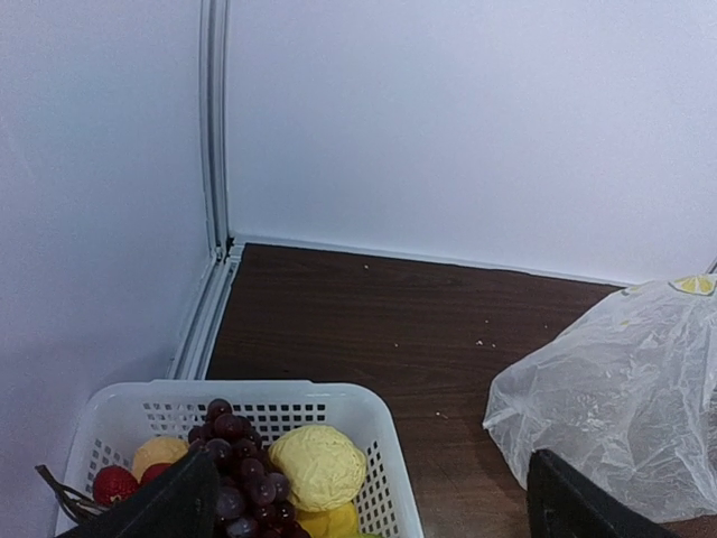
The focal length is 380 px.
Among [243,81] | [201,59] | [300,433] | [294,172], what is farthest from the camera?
[294,172]

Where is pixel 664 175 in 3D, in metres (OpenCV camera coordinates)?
(0.584, -0.206, 0.564)

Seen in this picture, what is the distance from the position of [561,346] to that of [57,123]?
18.83 inches

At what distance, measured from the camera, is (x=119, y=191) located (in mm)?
288

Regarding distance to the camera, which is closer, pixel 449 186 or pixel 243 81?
pixel 243 81

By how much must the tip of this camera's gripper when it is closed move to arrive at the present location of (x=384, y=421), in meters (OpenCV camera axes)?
(0.012, 0.061, 0.195)

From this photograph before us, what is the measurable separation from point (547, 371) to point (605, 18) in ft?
1.697

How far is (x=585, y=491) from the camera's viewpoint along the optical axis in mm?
66

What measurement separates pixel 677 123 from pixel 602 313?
1.596 ft

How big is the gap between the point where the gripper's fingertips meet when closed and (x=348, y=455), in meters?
0.179

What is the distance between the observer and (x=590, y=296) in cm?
65.5

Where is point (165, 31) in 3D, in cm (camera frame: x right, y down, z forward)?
(-21.3, -26.1, 29.8)

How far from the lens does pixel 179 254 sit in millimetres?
469

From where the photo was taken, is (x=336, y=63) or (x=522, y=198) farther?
(x=522, y=198)

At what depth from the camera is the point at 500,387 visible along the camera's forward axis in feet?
1.259

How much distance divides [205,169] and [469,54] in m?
0.421

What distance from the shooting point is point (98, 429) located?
0.242m

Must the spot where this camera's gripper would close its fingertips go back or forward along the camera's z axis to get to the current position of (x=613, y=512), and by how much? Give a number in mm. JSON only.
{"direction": "back", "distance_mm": 38}

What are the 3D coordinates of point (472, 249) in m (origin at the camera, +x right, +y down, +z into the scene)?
(0.189, -0.056, 0.666)

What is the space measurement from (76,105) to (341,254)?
0.458 m

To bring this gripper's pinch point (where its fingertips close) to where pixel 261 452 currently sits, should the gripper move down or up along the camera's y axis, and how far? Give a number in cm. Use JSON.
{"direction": "down", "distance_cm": 7.5}

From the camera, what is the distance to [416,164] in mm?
558

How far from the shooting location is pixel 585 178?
0.574 metres

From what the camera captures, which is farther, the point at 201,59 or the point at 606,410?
the point at 201,59

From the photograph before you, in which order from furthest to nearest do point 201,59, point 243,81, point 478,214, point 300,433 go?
point 478,214 > point 243,81 > point 201,59 > point 300,433

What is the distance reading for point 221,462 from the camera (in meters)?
0.213

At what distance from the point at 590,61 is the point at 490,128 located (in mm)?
204
